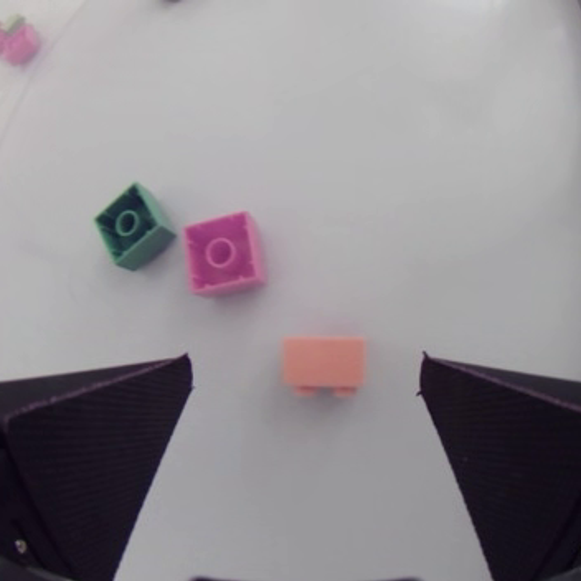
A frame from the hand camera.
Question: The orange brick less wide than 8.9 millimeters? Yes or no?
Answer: No

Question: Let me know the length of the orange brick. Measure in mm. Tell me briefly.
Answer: At its longest, the orange brick measures roughly 32 millimeters.

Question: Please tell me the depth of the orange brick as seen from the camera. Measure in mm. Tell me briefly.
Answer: Looking through the camera, the orange brick is about 139 millimeters away.

